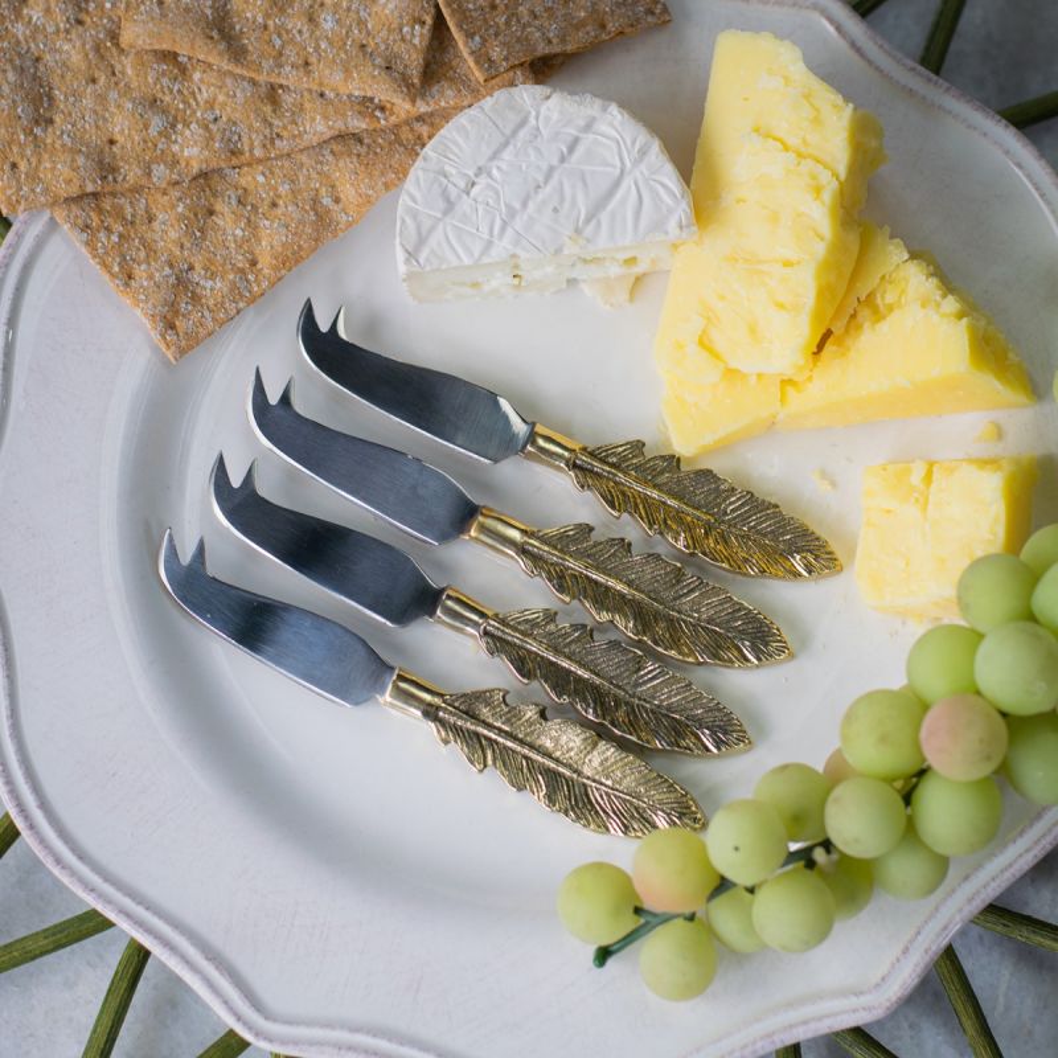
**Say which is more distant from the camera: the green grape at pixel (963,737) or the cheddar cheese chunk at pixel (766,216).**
the cheddar cheese chunk

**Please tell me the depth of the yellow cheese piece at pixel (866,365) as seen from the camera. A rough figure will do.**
It's 411 millimetres away.

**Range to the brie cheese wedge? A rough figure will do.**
Approximately 422 millimetres.

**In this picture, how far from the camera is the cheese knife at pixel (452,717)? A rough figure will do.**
Its depth is about 413 millimetres.

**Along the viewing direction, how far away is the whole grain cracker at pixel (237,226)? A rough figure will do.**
Roughly 438 millimetres from the viewpoint.

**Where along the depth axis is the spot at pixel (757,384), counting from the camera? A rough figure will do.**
I'd estimate 419 millimetres.

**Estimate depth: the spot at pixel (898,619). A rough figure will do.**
Depth: 420 millimetres.

